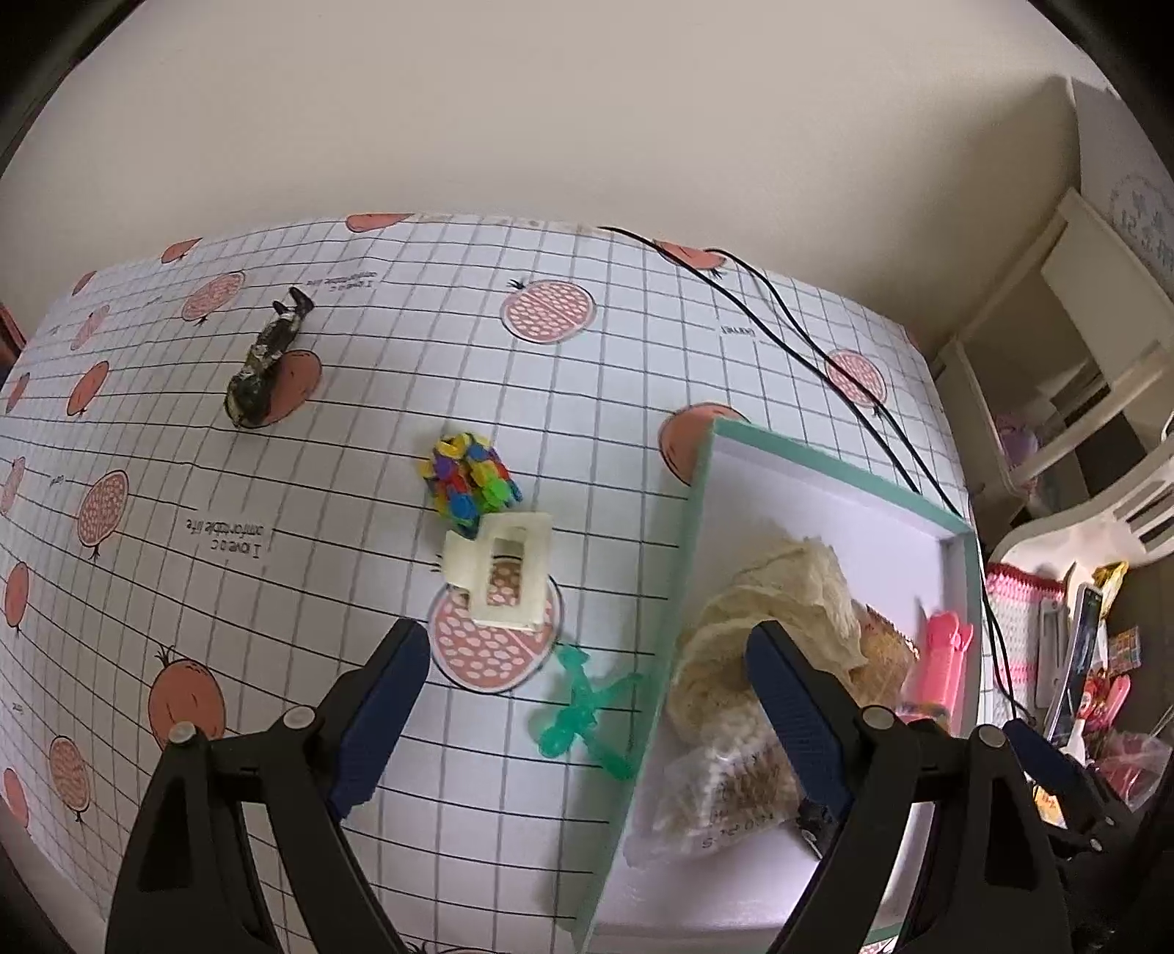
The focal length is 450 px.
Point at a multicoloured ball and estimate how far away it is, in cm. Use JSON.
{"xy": [469, 481], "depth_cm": 20.9}
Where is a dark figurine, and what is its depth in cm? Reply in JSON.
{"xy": [268, 360], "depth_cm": 22.5}
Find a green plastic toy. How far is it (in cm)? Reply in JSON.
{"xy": [582, 704], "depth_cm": 19.7}
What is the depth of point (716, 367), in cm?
30.0
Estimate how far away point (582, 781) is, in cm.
18.6
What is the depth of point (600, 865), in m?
0.163
